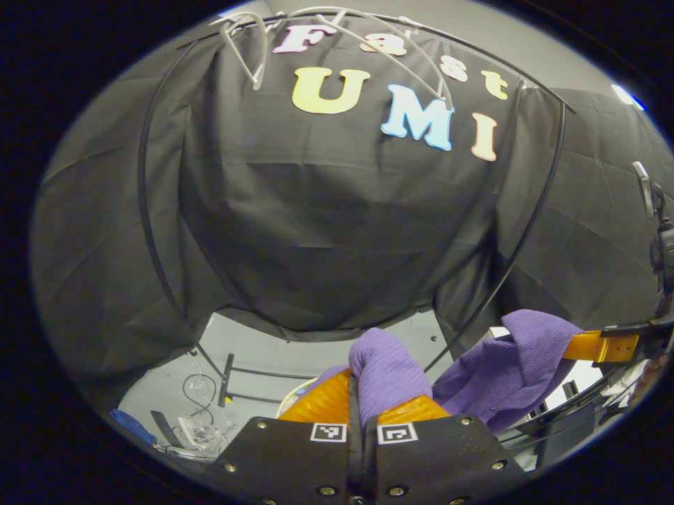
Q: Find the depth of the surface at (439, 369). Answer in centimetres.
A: 102.8 centimetres
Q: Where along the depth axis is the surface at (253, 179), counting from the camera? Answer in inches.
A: 34.9 inches
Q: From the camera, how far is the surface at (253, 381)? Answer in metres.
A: 0.904 metres
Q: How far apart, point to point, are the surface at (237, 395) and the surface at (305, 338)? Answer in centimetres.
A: 55.7 centimetres
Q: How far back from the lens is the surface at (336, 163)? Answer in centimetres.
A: 87.7 centimetres
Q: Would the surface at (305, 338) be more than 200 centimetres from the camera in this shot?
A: no
